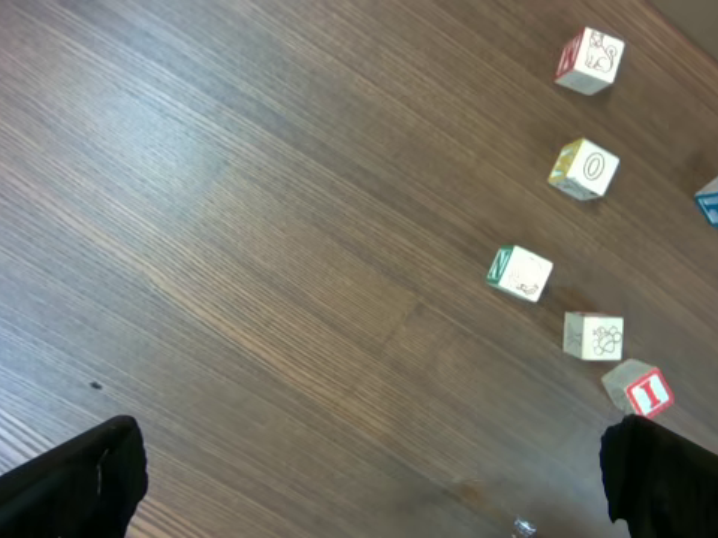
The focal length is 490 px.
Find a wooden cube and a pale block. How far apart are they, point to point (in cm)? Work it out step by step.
Wooden cube: pixel (636, 383), depth ≈ 34.3 cm
Pale block: pixel (519, 271), depth ≈ 32.9 cm
Difference across the image ≈ 11.8 cm
Depth difference = 34.3 − 32.9 = 1.4 cm
Distance = √(difference across the image² + depth difference²) = √(11.8² + 1.4²) = 11.9 cm
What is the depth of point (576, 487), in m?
0.371
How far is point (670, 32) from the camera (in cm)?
37.0
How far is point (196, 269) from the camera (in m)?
0.331
